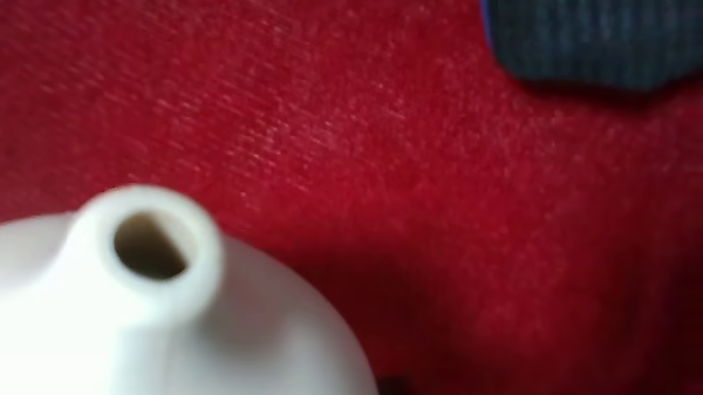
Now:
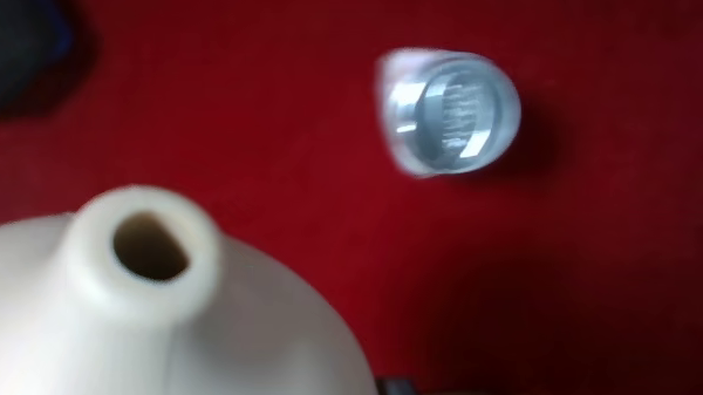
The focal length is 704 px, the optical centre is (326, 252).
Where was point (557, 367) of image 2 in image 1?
out of view
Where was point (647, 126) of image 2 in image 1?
out of view
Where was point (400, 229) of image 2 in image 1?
out of view
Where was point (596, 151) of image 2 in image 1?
out of view
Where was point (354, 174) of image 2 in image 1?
out of view
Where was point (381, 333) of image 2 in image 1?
out of view
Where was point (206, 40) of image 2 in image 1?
out of view
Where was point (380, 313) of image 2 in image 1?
out of view
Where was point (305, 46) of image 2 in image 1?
out of view
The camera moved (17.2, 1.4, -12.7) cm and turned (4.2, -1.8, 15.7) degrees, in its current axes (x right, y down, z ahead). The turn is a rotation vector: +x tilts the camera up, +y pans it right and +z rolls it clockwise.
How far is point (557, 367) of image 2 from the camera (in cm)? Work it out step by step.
Same point in image 1: out of view, so can't triangulate
Depth by eye ≈ 30.5 cm
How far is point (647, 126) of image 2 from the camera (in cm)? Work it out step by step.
Same point in image 1: out of view, so can't triangulate
Depth by eye ≈ 27.9 cm
